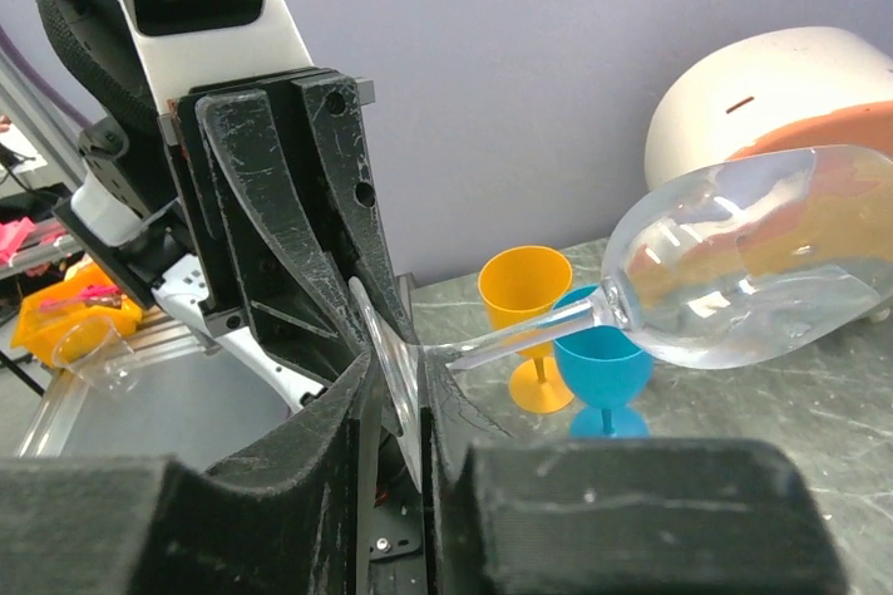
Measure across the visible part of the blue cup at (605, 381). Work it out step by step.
Actual span ≈ 6.5 cm
Edge pixels: (565, 381), (647, 381)
Span in the image = 647 - 565 = 82 px
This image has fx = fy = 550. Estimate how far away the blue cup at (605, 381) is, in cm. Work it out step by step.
Distance = focal length * actual span / span in the image = 550 * 6.5 / 82 = 43.6 cm
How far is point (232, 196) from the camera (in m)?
0.189
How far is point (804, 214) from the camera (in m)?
0.159
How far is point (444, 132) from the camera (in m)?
0.646
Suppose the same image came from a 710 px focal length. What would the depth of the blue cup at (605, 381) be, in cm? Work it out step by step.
Distance = focal length * actual span / span in the image = 710 * 6.5 / 82 = 56.3 cm
